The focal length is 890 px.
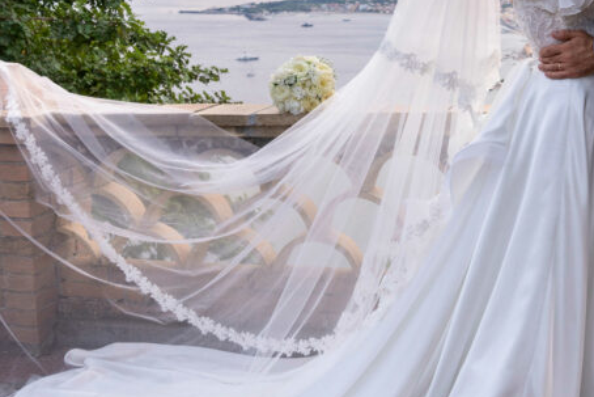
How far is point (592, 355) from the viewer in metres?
2.64

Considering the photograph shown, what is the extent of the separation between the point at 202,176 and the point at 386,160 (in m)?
0.72

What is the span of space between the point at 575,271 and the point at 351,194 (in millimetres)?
848

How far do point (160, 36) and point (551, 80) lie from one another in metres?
4.60

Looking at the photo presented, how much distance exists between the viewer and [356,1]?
3.76 meters

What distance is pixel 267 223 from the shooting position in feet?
10.5

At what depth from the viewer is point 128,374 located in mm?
3444

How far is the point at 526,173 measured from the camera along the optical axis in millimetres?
2655

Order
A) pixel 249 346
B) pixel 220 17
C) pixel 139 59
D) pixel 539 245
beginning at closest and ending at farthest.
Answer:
pixel 539 245 < pixel 249 346 < pixel 220 17 < pixel 139 59

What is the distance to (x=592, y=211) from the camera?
8.55ft

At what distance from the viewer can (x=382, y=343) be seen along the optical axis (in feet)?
9.33

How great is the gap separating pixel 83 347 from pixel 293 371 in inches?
39.4

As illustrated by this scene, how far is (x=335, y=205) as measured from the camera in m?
3.10

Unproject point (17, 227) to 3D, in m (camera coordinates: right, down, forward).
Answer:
(-1.02, 0.10, 3.50)

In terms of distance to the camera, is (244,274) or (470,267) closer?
(470,267)

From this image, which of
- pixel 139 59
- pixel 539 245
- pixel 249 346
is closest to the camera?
pixel 539 245

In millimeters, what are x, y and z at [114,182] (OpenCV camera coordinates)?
(-669, -64, 3454)

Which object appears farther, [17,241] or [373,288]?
[17,241]

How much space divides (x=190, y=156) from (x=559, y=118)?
4.87 ft

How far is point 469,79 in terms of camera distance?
287 centimetres

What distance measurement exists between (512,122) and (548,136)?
0.14 meters

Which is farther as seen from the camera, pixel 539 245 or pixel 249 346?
pixel 249 346

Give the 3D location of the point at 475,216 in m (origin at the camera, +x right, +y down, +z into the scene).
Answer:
(0.56, 0.06, 2.74)
